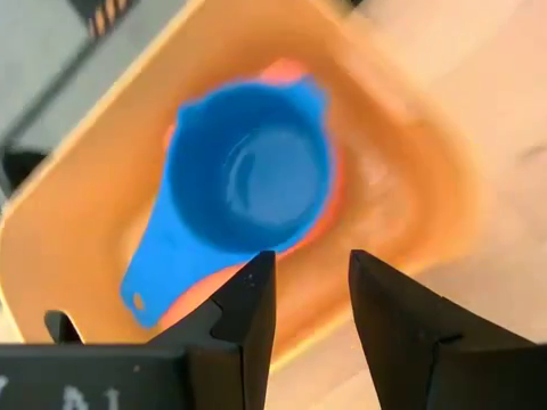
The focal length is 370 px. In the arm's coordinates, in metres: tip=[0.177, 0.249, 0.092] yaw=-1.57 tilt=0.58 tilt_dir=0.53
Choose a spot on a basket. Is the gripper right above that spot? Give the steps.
Basket: pixel (63, 228)
Where the gripper would land: (355, 267)
Error right in the image ~ -0.145 m
Error up in the image ~ 0.021 m
Image right, in the arm's axes = (cos(yaw), sin(yaw)) = (cos(-1.57), sin(-1.57)) = (0.001, -1.000)
Image up, in the arm's axes = (-sin(yaw), cos(yaw)) = (1.000, 0.001)
Move = error right * image right + error up * image up = -0.145 * (0.001, -1.000) + 0.021 * (1.000, 0.001) = (0.021, 0.145) m
New position = tip + move = (0.177, 0.249) + (0.021, 0.145) = (0.198, 0.394) m
Distance to move = sqrt(0.021**2 + 0.145**2) = 0.147 m
Lined up (within 0.02 m)? 0.147 >= 0.02, so no
